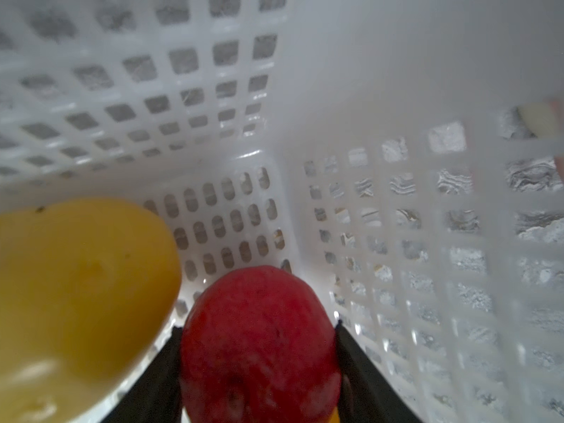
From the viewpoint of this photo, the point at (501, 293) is 7 centimetres away.
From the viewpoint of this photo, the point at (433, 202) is 7 centimetres away.
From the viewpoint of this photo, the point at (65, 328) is 6 centimetres away.
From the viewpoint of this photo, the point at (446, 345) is 8 centimetres away.
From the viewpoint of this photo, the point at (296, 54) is 6 centimetres away.
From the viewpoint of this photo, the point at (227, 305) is 8 centimetres away.
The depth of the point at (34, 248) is 6 centimetres.
